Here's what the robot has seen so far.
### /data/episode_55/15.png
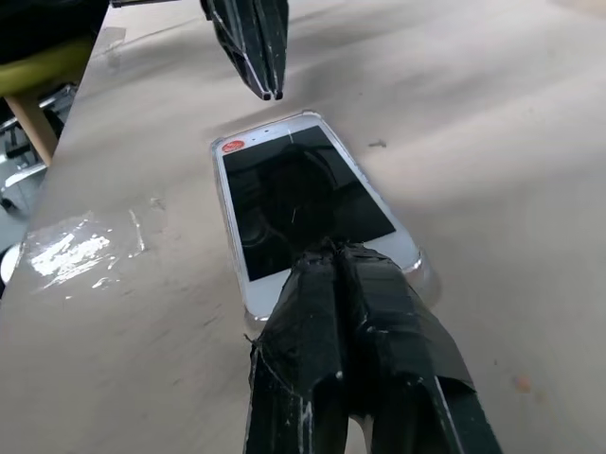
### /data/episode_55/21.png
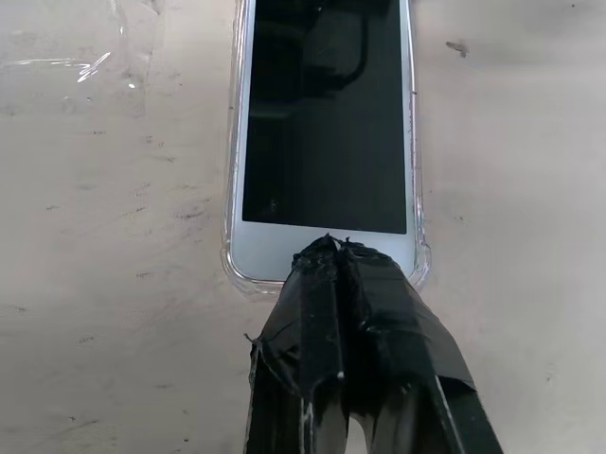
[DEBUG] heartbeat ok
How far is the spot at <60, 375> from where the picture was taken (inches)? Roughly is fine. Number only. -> 4
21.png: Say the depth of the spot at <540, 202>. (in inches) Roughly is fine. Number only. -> 5
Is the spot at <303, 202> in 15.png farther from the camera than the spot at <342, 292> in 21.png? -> Yes
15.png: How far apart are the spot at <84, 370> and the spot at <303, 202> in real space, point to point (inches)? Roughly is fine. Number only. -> 4
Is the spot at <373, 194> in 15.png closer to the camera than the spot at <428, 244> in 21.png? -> No
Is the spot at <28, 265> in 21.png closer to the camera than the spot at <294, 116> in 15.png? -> Yes
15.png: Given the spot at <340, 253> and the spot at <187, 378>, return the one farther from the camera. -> spot at <187, 378>
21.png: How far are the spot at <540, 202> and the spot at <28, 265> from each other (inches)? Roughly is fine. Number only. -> 6
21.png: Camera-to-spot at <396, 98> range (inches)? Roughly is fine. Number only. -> 5
